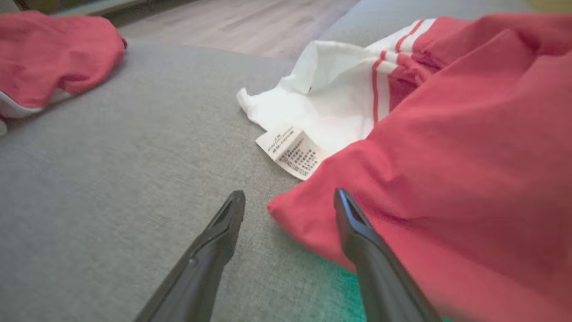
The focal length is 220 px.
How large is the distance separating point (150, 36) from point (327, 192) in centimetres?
186.9

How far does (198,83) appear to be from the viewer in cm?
22.1

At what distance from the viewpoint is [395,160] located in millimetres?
107

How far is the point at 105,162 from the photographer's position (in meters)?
0.147

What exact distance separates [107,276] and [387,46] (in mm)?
230

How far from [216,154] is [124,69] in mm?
203

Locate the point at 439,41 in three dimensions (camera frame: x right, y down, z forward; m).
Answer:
(0.102, -0.091, 0.142)

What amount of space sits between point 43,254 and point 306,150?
154mm

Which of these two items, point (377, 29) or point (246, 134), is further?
point (377, 29)

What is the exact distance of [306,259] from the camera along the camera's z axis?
10.3 cm

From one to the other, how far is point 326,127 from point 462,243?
10.7cm

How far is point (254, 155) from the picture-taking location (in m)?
0.147

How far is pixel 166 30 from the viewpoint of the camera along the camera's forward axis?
150.7 cm

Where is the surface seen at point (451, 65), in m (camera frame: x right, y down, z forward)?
(0.087, -0.060, 0.112)

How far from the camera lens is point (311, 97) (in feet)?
0.615

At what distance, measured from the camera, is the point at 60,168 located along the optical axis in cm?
14.5

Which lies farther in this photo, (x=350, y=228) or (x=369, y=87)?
(x=369, y=87)

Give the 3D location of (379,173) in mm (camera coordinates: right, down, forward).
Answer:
(46, -3, 108)

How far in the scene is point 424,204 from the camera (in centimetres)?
9.5

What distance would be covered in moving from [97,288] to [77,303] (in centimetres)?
1.0

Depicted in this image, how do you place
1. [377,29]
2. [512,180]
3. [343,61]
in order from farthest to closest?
[377,29] → [343,61] → [512,180]

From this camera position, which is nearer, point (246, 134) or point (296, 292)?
point (296, 292)

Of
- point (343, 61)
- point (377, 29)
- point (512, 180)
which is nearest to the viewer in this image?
point (512, 180)
